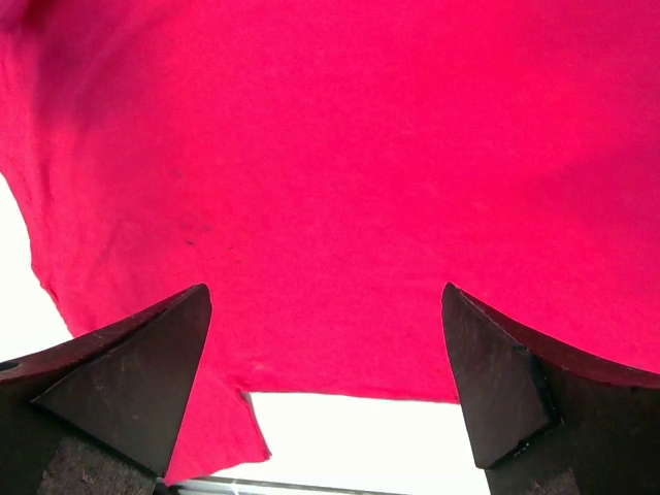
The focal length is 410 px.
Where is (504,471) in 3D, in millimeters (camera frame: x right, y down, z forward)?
(39, 53, 93)

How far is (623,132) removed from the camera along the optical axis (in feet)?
0.752

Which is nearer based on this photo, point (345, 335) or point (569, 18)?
point (569, 18)

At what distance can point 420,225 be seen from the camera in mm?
290

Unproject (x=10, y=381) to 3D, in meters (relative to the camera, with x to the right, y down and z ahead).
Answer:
(-0.052, 0.022, 0.064)

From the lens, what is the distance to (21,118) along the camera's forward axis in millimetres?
394

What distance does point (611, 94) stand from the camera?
0.225 meters

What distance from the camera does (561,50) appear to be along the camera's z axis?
0.744 ft

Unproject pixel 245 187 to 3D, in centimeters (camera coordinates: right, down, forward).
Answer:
(-7.5, -4.8, 33.0)

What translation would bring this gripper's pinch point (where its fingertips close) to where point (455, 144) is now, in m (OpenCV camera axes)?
(0.082, -0.084, 0.115)

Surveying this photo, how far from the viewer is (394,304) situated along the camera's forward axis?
318mm

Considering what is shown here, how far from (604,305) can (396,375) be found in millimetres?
163

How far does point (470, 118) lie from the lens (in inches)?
10.06

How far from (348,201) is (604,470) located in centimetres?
25.4

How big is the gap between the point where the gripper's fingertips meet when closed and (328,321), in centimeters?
20.2

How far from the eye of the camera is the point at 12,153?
41.5 centimetres

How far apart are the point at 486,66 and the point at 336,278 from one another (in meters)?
0.184

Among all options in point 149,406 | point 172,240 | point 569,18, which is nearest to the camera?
point 149,406

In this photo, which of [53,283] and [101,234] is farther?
[53,283]

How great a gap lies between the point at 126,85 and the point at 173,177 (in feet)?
0.280

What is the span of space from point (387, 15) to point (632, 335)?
0.260 meters

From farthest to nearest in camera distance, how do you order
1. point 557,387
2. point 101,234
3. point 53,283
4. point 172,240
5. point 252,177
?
point 53,283, point 101,234, point 172,240, point 252,177, point 557,387

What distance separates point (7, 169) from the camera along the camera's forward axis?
0.427 metres

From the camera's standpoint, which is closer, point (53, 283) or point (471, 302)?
point (471, 302)

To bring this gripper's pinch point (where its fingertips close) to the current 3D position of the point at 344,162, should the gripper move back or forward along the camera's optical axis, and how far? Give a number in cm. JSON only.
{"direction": "forward", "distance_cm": 14.5}

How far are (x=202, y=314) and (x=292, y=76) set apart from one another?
0.204m

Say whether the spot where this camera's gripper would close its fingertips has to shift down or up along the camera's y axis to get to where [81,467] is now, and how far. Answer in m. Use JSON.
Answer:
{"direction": "down", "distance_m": 0.025}
